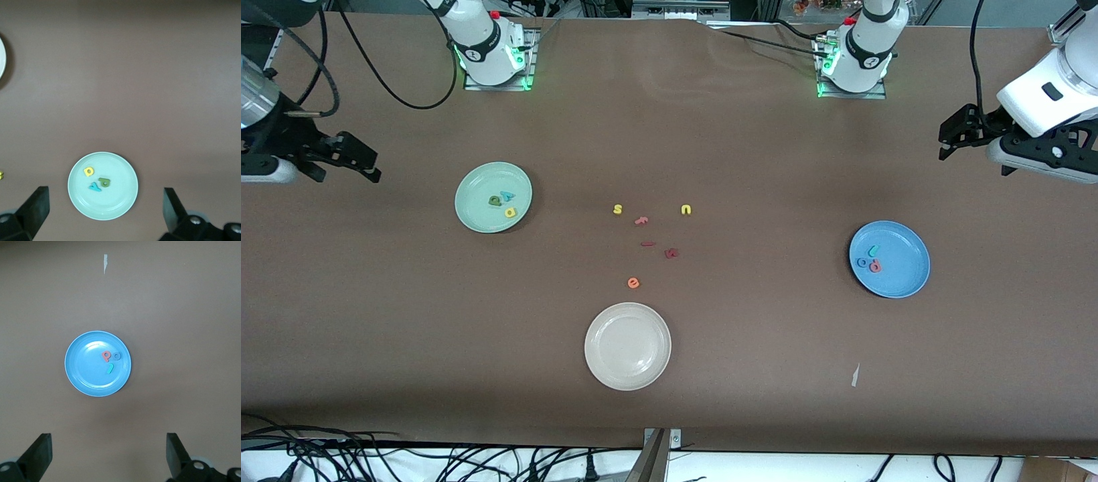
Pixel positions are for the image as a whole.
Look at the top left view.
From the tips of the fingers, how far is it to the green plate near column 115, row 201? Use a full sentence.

The gap between the jaw tips and the green plate near column 115, row 201 is about 436 millimetres.

